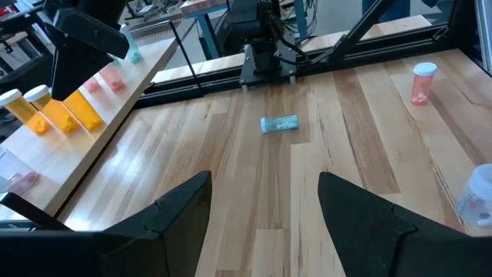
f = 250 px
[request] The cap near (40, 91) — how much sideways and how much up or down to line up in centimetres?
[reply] 26.2 left, then 1.0 up
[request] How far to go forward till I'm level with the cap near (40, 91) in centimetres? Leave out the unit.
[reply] 20.3
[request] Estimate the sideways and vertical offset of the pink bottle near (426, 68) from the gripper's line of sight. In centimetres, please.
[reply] 25.3 right, then 3.1 up
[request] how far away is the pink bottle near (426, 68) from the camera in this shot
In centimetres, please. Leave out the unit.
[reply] 36.4
